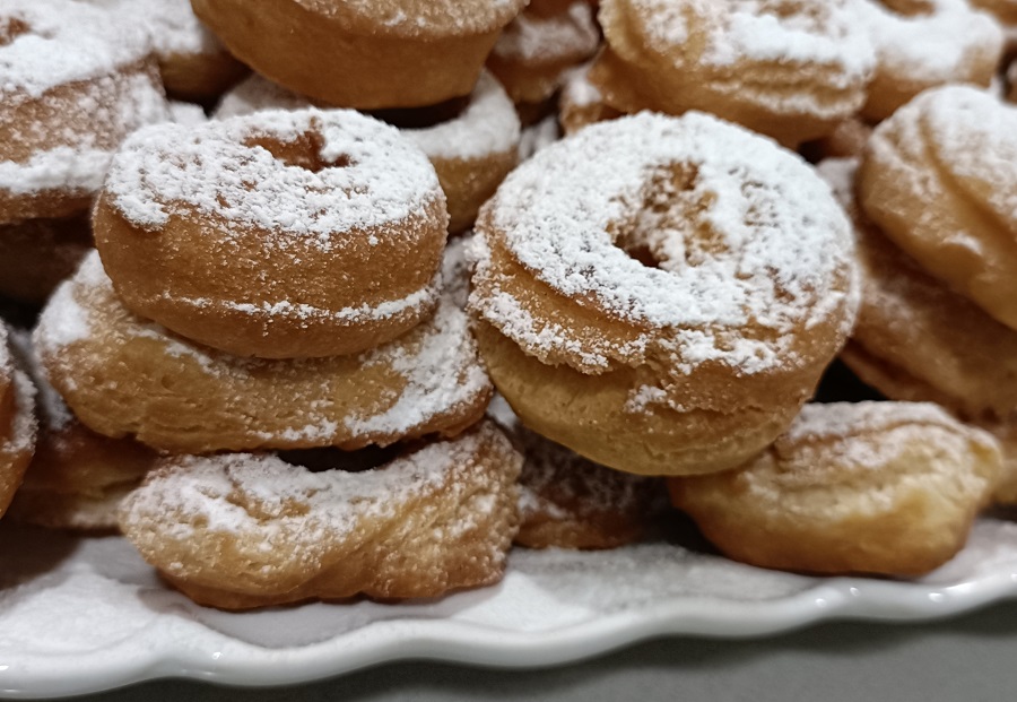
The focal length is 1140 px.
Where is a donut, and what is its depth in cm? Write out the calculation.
Pixel: (251, 389)
Endpoints: (41, 362), (488, 399)
Span in the image = √((488 − 41)² + (399 − 362)²) = 449 px
Real span ≈ 7.5 cm
Depth = focal length × real span / span in the image = 1140 × 7.5 / 449 = 19.0 cm
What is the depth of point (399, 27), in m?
0.205
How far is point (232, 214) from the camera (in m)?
0.174
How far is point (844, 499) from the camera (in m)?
0.205
